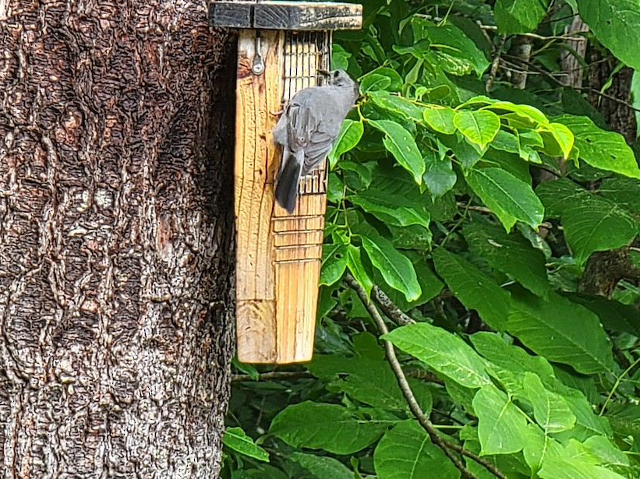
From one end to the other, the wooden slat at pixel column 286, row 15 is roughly 0.18 meters.
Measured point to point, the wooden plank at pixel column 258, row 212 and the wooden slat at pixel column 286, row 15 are 0.25 meters apart.
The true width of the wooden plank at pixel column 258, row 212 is 0.11 meters.
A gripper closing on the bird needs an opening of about 0.07 meters.
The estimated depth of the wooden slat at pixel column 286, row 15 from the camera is 1.79 meters.
